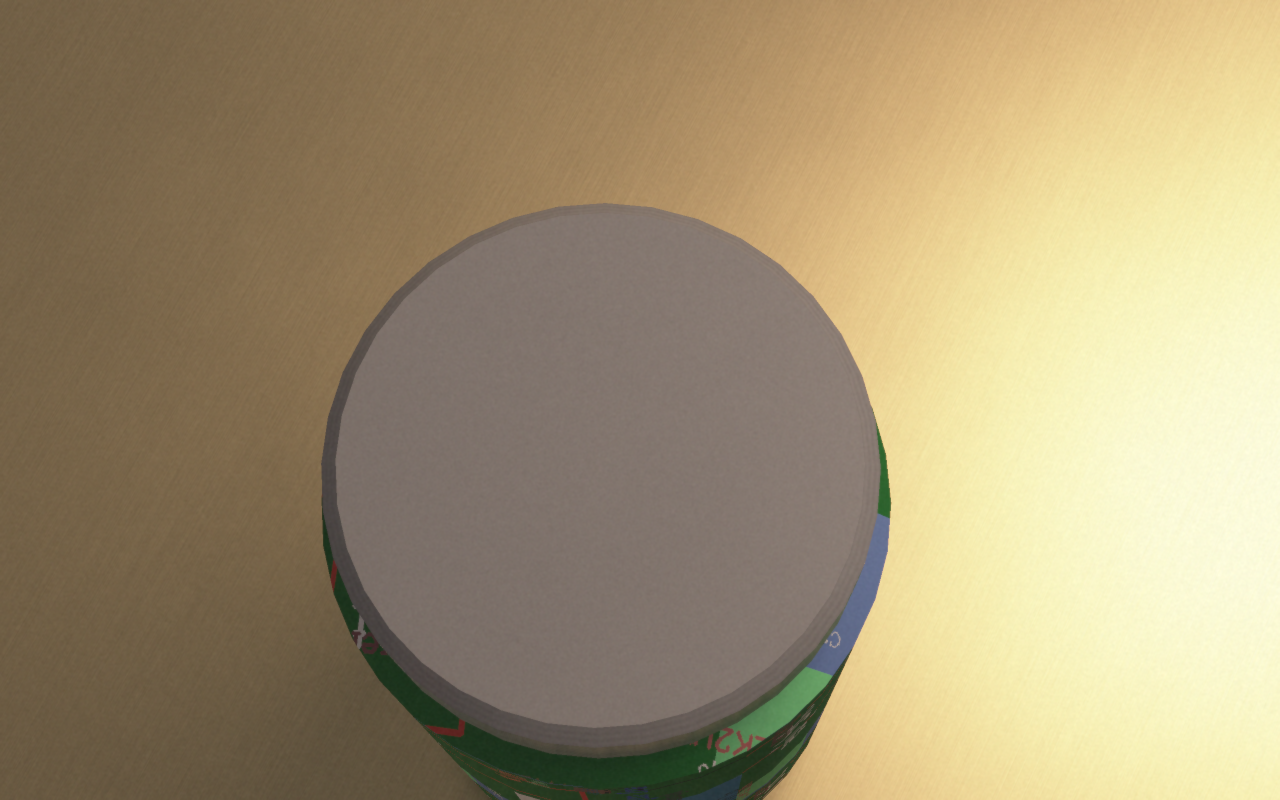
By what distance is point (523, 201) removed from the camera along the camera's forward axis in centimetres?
40.8

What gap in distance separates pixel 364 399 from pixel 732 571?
0.048 m

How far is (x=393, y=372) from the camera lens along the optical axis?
259 millimetres

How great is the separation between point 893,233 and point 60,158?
6.19 inches

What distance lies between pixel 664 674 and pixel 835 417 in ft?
0.119

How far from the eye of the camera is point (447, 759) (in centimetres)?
38.1

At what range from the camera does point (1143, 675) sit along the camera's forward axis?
38.2 centimetres

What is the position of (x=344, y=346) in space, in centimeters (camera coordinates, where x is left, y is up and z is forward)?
(5.4, 1.0, 40.2)

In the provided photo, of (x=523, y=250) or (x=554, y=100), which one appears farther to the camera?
(x=554, y=100)

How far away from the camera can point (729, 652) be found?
249 millimetres

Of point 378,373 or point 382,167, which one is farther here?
point 382,167

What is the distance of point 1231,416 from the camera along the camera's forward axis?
1.295 feet

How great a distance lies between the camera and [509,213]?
408 mm

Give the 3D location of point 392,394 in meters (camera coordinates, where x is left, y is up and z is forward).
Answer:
(0.029, 0.001, 0.258)

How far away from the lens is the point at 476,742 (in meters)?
0.265

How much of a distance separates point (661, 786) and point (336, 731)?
0.126m

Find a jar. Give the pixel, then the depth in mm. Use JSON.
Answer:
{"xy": [606, 507], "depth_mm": 254}
